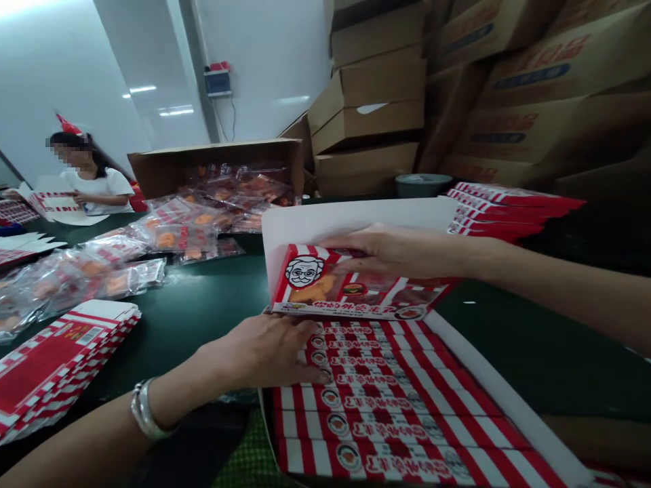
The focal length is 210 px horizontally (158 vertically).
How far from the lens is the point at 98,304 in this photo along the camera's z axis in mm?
348

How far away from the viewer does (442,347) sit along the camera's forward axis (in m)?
0.32

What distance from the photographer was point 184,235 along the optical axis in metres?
0.64

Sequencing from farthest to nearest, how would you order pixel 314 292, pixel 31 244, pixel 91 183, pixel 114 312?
pixel 91 183
pixel 31 244
pixel 114 312
pixel 314 292

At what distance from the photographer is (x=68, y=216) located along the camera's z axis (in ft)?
2.80

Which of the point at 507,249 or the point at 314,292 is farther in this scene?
the point at 314,292

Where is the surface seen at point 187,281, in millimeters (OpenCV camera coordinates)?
(-386, 149, 532)

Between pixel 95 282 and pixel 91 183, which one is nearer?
pixel 95 282

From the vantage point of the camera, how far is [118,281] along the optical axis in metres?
0.43

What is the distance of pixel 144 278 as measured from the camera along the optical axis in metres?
0.47

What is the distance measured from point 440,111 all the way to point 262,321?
61.24 inches

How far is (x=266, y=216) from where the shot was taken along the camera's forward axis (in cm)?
23.7

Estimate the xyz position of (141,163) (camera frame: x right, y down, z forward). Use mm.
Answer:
(-660, -406, 617)

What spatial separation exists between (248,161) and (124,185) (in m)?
0.89

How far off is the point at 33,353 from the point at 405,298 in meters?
0.63

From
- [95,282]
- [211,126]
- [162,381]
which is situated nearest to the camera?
[162,381]

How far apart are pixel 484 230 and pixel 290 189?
0.69 meters

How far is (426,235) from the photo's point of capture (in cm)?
22.6

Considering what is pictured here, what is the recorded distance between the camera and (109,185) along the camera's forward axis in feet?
3.18

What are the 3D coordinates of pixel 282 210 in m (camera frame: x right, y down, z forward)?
(-0.049, -0.051, 0.244)

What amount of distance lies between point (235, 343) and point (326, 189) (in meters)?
1.42

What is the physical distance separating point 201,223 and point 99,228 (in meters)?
0.94
